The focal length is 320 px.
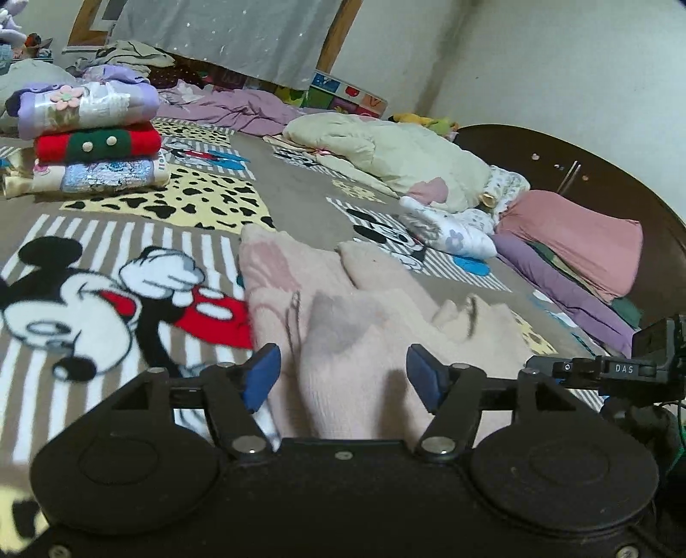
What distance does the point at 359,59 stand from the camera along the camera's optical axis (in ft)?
5.16

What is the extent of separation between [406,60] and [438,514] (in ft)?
7.20

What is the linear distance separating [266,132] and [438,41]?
1.44 meters

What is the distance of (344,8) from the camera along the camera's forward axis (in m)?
1.34

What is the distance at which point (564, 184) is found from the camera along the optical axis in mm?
1055

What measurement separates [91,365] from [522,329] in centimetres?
57.5

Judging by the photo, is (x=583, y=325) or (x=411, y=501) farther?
(x=583, y=325)

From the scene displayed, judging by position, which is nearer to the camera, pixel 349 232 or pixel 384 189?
pixel 349 232

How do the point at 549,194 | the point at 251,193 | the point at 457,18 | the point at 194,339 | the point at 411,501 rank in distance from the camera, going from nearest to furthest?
the point at 411,501 < the point at 194,339 < the point at 251,193 < the point at 549,194 < the point at 457,18

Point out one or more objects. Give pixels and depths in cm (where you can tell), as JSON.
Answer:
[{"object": "pale pink knitted garment", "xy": [343, 309]}, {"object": "cartoon-print blanket", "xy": [107, 266], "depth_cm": 22.7}]

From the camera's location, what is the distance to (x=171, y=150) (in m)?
0.61

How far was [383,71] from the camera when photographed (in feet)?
5.49

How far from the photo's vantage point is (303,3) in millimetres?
1179

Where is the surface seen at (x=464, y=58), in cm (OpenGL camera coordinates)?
(77.5, 141.8, -161.7)

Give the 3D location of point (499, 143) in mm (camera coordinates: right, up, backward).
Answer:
(766, 657, -1355)

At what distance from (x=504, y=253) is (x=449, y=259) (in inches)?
12.81

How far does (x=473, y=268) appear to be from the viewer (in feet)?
2.19

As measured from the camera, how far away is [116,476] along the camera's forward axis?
4.0cm
